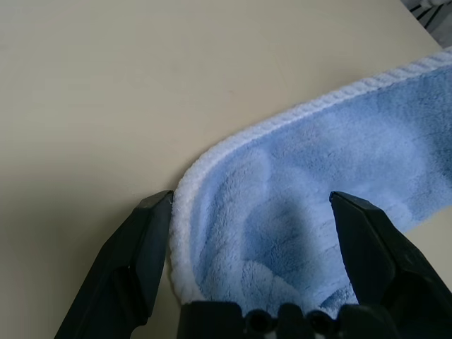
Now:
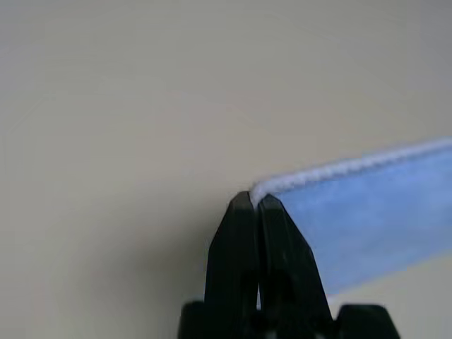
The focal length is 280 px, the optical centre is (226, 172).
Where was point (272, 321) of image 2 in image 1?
on the gripper
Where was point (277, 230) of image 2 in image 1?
on the gripper
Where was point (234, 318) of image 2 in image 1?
on the gripper
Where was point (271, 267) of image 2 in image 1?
on the gripper
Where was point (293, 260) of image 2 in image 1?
on the gripper
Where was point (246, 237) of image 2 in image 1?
on the gripper
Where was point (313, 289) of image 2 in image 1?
on the gripper
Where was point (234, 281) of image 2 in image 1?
on the gripper
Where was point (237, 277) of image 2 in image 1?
on the gripper
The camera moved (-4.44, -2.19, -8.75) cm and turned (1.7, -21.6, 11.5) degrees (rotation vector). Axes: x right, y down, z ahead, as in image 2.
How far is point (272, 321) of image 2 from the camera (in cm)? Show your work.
In image 1: it moves with the camera, so can't triangulate
Estimated depth ≈ 6.1 cm
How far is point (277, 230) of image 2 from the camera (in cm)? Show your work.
In image 1: it moves with the camera, so can't triangulate
Estimated depth ≈ 8.9 cm
